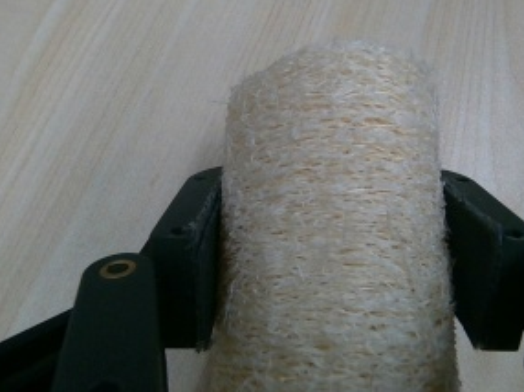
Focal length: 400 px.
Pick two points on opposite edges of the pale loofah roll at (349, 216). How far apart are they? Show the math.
Real size ≈ 3.6 cm
Endpoints: (224, 216), (442, 216)
Size in pixels = 442 − 224 = 218 px
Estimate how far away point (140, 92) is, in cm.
12.5
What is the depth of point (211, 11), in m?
0.137
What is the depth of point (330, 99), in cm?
6.2
